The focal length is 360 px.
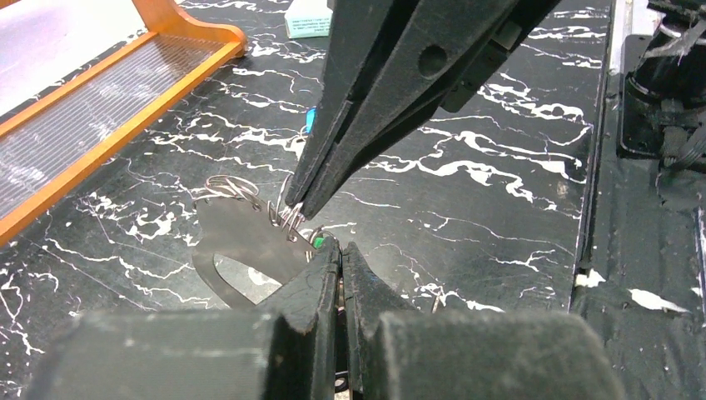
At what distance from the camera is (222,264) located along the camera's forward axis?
283mm

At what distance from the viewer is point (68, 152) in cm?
39.8

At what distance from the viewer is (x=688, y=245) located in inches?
9.61

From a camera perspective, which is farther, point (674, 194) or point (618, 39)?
point (618, 39)

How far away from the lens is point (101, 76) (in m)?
0.494

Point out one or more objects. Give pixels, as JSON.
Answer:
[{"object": "green tag", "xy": [319, 242]}]

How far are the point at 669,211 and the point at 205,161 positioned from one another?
1.313ft

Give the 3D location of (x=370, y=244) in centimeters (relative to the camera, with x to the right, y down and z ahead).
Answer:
(1.8, 3.1, 27.6)

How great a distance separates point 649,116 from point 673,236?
0.123 m

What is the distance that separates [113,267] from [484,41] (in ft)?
1.038

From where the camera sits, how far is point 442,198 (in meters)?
0.295

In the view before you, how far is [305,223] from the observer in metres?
0.297

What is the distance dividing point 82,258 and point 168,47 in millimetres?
352

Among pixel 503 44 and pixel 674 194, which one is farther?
pixel 674 194

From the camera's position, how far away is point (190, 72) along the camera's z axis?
475mm

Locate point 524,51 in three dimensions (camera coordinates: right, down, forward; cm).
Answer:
(20.9, -17.8, 41.8)

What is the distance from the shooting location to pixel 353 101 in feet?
0.394

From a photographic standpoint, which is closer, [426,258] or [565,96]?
[426,258]
